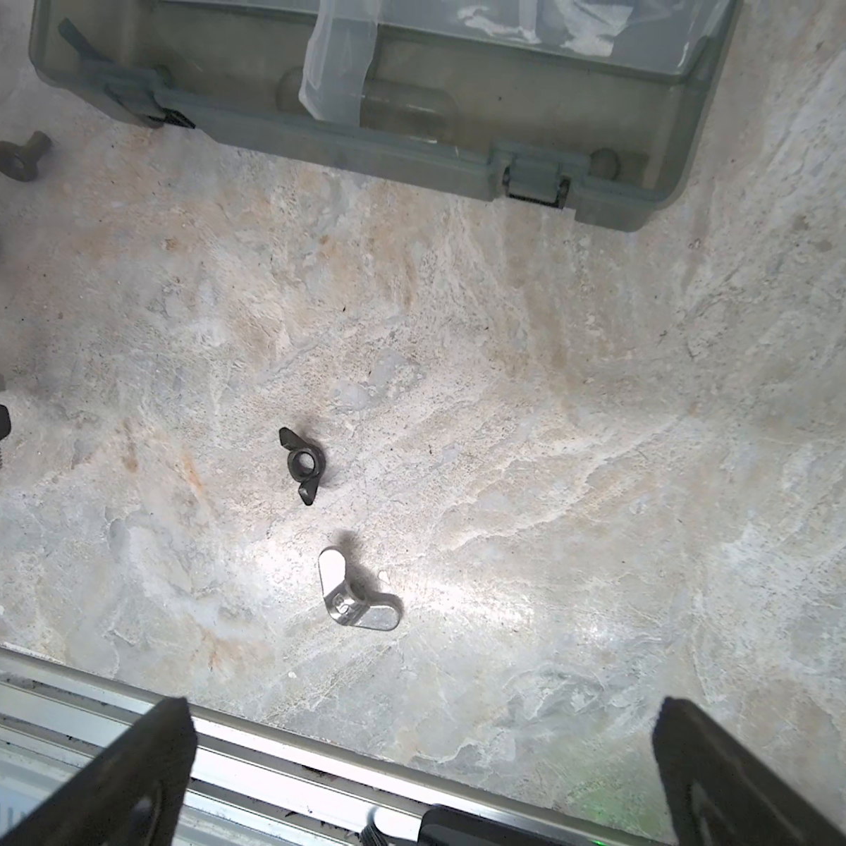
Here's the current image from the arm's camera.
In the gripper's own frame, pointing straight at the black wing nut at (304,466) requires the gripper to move down.
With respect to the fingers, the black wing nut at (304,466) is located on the left.
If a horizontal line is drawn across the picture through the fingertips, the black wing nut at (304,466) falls above it.
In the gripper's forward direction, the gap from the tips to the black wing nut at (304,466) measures 17.3 centimeters.
